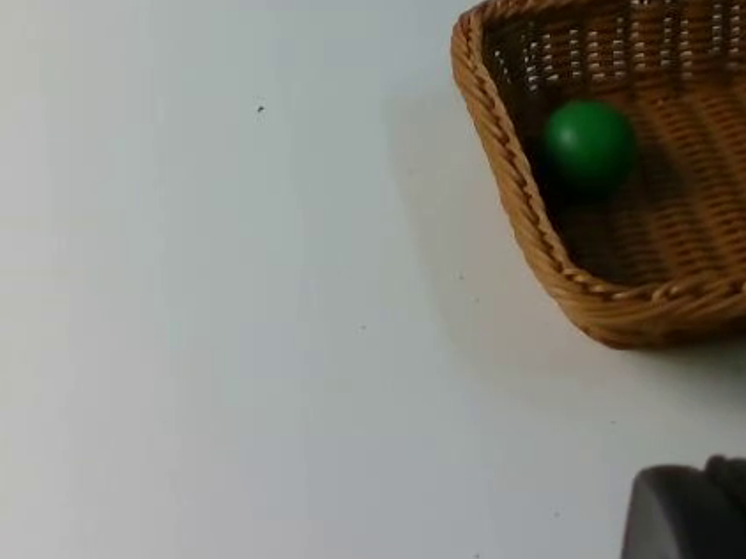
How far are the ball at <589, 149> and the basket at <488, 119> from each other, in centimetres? Estimated: 5.1 centimetres.
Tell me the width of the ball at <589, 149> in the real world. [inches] Somewhere near 1.7 inches.
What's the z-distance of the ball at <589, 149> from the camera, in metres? I'd estimate 0.488 metres.
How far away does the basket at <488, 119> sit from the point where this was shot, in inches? Roughly 18.7 inches.
